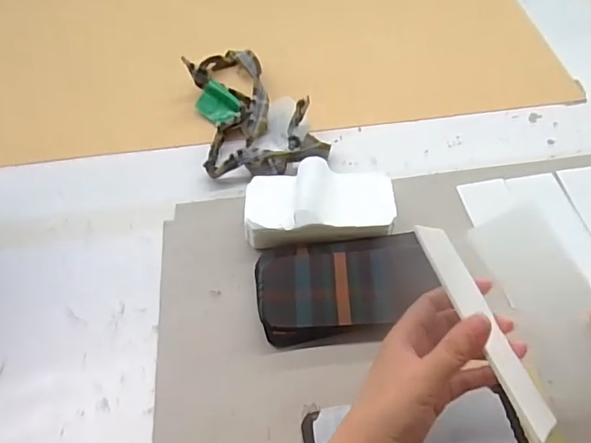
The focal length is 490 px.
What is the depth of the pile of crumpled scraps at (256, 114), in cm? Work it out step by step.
Endpoints: (245, 49), (272, 174)
Real span ~ 15.9 cm
Apparent span = sqrt((272 - 245)**2 + (174 - 49)**2) = 128 px
Distance from the camera = focal length * real span / apparent span = 490 * 15.9 / 128 = 60.9 cm
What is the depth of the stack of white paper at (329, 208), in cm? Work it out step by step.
Endpoints: (244, 208), (394, 192)
Real span ~ 15.3 cm
Apparent span = sqrt((394 - 244)**2 + (208 - 192)**2) = 151 px
Distance from the camera = focal length * real span / apparent span = 490 * 15.3 / 151 = 49.6 cm
